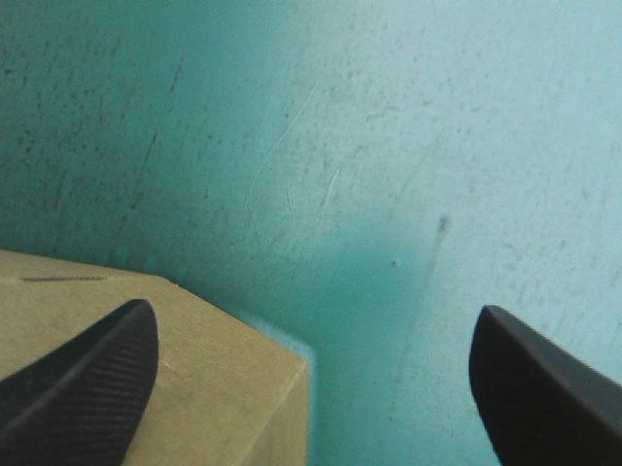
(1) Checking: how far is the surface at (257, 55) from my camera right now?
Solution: About 31.1cm.
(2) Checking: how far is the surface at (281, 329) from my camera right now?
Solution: About 29.9cm.
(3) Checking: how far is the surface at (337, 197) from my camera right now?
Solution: About 29.9cm.
